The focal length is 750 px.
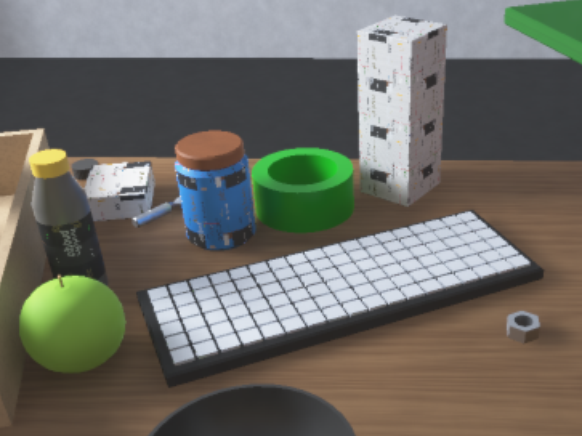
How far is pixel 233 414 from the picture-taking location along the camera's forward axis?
1.721ft

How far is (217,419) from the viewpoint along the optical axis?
52.2 cm

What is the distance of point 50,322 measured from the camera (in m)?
0.585

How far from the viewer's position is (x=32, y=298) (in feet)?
1.981

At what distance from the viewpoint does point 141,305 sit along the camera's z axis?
2.234 feet

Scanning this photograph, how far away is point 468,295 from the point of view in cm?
66.7

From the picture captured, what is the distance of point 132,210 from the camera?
2.773ft

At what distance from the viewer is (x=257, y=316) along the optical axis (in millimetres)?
647

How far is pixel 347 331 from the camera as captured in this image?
635 mm
